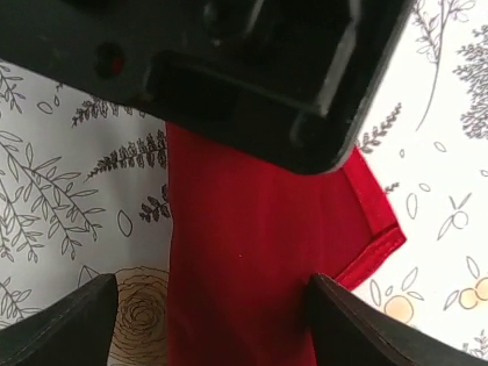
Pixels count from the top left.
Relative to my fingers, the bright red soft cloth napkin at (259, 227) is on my right.
